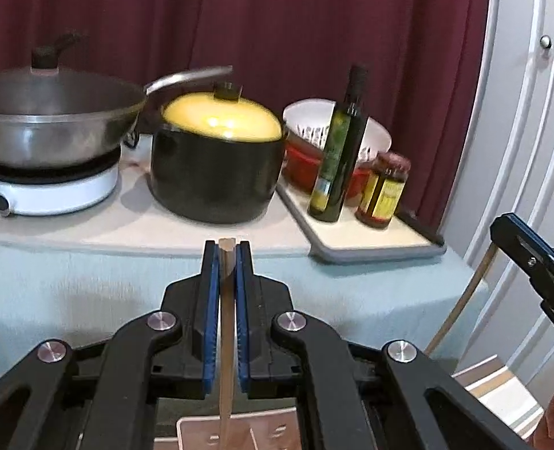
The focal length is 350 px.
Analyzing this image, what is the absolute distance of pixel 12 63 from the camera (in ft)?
1.89

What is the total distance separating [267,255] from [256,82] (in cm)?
47.3

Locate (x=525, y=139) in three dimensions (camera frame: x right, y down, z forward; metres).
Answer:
(0.691, -0.192, 0.772)

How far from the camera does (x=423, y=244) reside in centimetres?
60.3

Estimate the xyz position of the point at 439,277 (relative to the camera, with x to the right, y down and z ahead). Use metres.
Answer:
(0.296, 0.104, 0.590)

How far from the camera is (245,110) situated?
499mm

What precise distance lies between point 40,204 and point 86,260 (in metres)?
0.10

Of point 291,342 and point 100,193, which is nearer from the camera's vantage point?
point 291,342

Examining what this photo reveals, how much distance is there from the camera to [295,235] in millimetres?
567

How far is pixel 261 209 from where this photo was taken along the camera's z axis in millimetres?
576

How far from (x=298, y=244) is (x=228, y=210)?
0.12 meters

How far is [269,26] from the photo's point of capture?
729 millimetres

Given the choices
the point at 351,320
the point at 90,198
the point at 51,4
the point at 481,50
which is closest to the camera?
the point at 90,198

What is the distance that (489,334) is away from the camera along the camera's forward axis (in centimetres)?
87.1

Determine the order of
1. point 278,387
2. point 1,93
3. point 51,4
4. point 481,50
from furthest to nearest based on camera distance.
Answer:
point 481,50, point 51,4, point 1,93, point 278,387

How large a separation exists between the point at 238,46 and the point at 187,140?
401 millimetres

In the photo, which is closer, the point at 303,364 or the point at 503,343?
the point at 303,364

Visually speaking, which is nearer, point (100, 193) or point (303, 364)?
point (303, 364)

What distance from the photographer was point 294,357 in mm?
78

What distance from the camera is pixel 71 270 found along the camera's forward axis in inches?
15.17

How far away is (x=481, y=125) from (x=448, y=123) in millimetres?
186

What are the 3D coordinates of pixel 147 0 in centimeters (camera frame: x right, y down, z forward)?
(-28.4, -50.1, 63.7)

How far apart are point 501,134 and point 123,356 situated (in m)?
1.07
